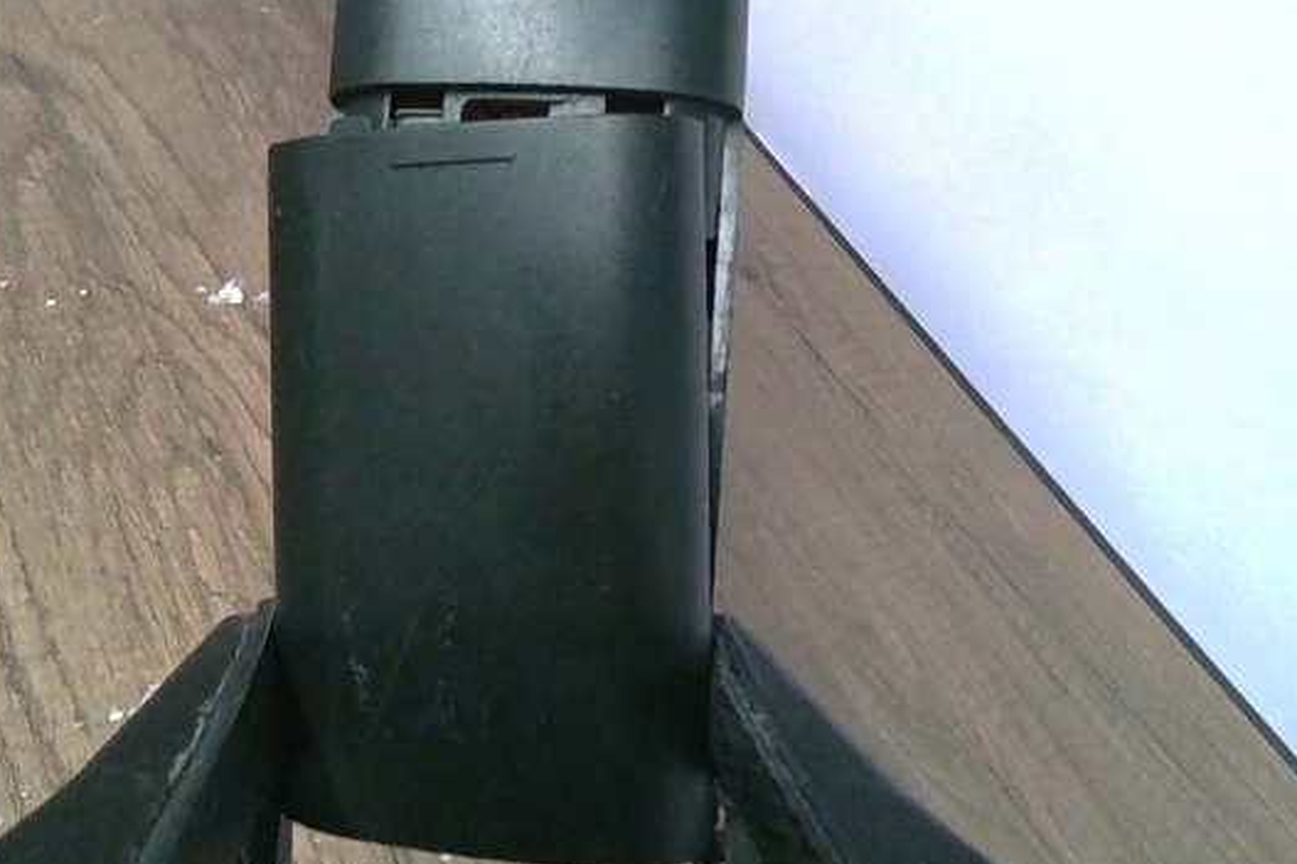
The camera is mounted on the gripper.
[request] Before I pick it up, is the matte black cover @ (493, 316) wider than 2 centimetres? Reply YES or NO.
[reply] YES
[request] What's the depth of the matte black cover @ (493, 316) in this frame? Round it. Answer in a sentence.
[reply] Relative to the camera, the matte black cover @ (493, 316) sits at a depth of 8 centimetres.
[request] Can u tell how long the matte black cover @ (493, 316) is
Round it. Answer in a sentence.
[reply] Physically, the matte black cover @ (493, 316) is about 6 centimetres in length.
